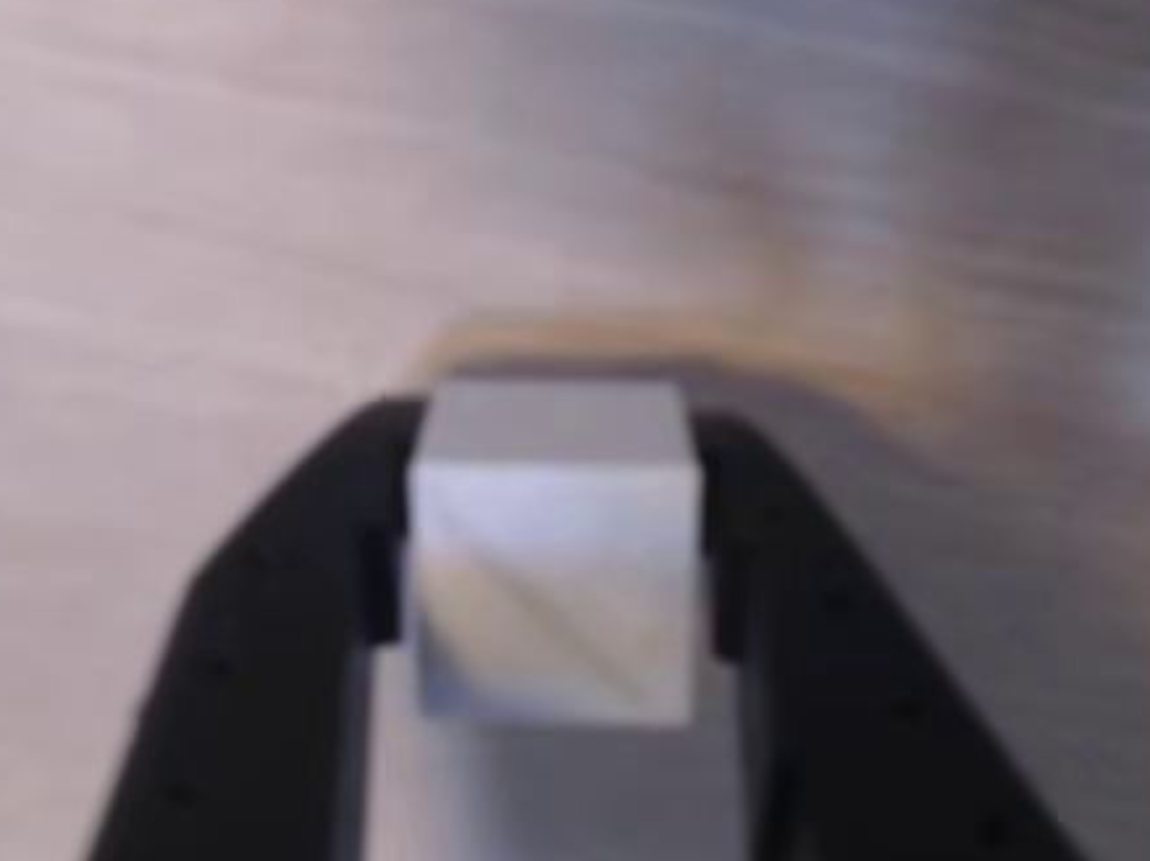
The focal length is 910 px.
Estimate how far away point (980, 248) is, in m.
0.137
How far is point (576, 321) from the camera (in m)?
0.140
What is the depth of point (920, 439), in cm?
14.0
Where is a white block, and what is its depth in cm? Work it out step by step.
Pixel: (550, 489)
Endpoints: (412, 549), (698, 554)
Apparent size = sqrt((698 - 412)^2 + (554 - 549)^2) = 286 px
Physical size ≈ 3.4 cm
Depth = focal length * physical size / apparent size = 910 * 3.4 / 286 = 10.8 cm
